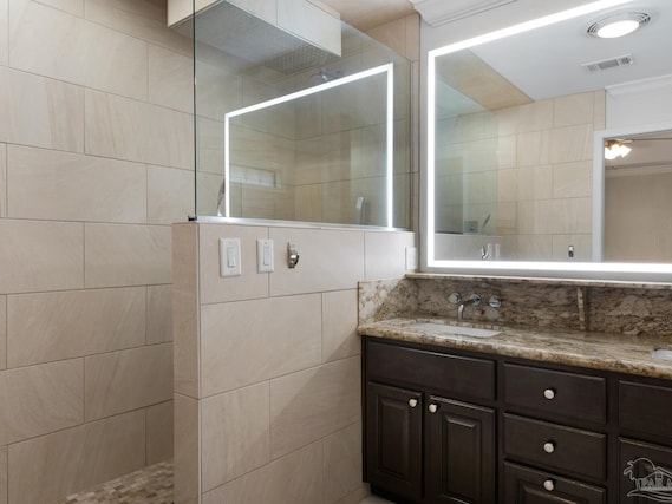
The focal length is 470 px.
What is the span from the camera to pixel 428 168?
261cm

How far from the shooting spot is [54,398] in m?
2.09

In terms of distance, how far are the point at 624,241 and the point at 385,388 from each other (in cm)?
123

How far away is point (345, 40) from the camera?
237 centimetres

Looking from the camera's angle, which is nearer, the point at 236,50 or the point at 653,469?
the point at 653,469

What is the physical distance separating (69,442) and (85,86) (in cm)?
169

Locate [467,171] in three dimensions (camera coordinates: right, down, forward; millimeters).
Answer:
(709, -435, 2550)

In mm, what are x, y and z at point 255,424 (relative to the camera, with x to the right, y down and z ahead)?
(-302, 646, 1737)

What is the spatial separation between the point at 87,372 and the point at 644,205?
264 centimetres

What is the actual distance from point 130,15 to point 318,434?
227 centimetres

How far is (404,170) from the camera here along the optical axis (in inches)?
103

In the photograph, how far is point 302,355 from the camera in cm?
194

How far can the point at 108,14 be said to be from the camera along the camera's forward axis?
229 cm

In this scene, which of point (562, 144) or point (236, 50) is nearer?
point (236, 50)

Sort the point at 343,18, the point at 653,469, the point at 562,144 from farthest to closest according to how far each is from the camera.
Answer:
the point at 343,18, the point at 562,144, the point at 653,469

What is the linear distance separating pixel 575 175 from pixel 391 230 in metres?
0.90

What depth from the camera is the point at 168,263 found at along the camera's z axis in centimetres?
254

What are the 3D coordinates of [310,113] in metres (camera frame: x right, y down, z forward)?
(-0.12, -0.63, 2.13)

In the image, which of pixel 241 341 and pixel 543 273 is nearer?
pixel 241 341

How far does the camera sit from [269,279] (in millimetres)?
1788

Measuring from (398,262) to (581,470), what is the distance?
1.21 m

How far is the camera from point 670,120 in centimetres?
200

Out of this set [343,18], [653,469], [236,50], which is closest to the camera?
[653,469]
